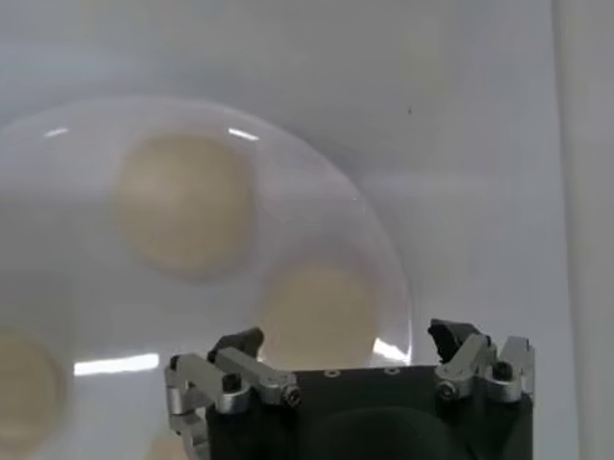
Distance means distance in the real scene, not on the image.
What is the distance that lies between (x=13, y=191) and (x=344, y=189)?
195 millimetres

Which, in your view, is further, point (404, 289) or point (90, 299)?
point (404, 289)

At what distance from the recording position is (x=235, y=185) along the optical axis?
0.875ft

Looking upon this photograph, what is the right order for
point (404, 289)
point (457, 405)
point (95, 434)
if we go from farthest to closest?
point (404, 289) > point (95, 434) > point (457, 405)

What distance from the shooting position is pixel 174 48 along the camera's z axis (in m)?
0.271

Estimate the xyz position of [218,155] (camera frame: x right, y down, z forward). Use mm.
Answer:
(-55, -47, 264)

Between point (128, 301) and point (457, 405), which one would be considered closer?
point (457, 405)

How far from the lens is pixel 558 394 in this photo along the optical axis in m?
0.320

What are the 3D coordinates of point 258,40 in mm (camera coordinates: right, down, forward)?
(-33, -128, 284)

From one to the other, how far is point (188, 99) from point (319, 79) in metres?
0.091

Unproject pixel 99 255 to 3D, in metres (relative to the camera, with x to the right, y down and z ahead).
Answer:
(-0.122, 0.015, 0.250)

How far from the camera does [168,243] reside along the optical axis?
258mm

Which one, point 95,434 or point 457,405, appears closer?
point 457,405

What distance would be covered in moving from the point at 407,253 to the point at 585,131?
0.610ft

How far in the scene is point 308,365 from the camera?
0.891 ft

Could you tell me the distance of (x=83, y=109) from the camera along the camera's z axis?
0.250 metres

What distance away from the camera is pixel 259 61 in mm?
283

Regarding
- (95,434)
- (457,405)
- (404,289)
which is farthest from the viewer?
(404,289)

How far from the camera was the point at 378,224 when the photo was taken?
287 millimetres

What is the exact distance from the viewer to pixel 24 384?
0.775ft

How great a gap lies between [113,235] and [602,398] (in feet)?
1.242

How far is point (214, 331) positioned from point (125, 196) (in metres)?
0.098

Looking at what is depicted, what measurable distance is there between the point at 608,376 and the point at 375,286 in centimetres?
20.3
